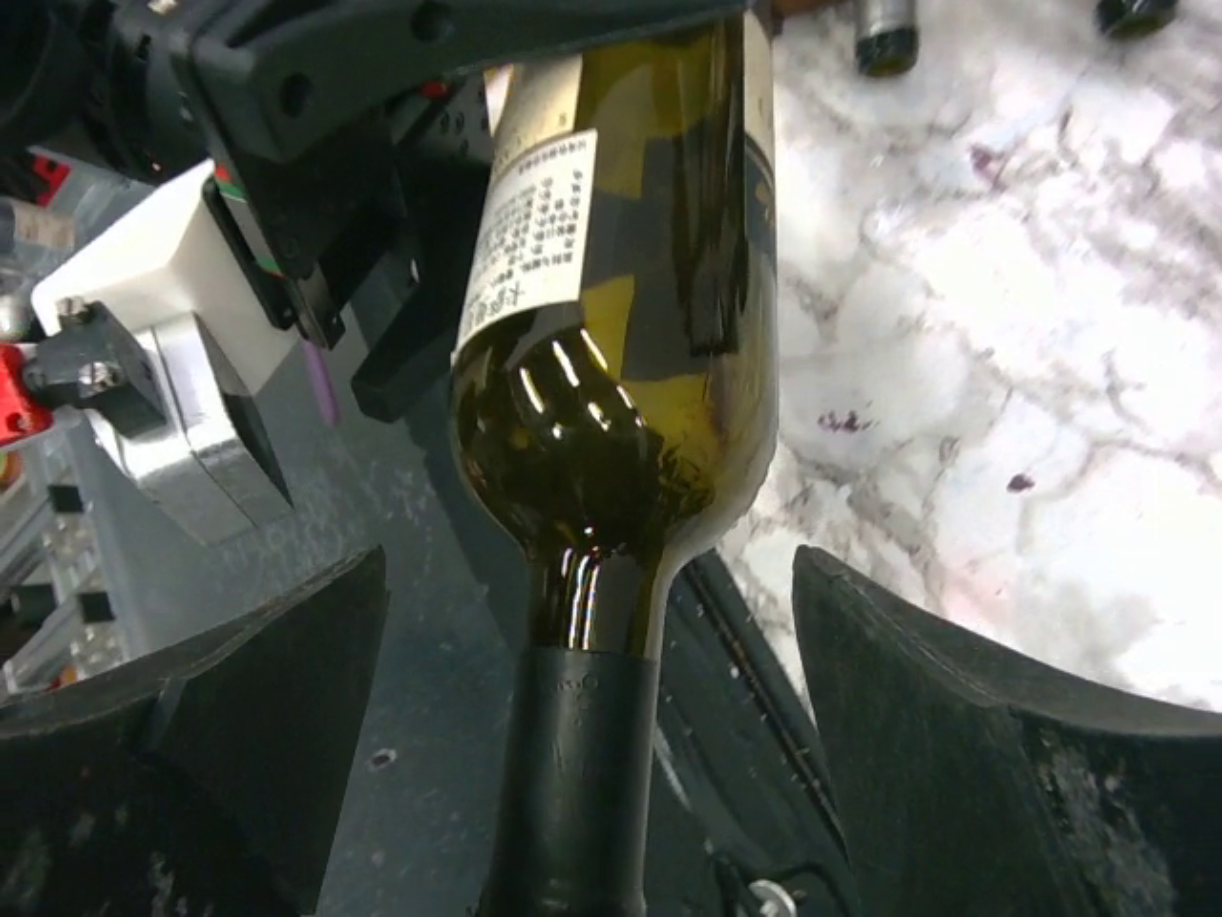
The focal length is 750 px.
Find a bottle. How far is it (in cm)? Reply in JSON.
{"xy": [613, 411], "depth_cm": 14.0}
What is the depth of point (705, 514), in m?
0.149
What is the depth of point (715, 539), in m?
0.157
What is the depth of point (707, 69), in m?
0.172
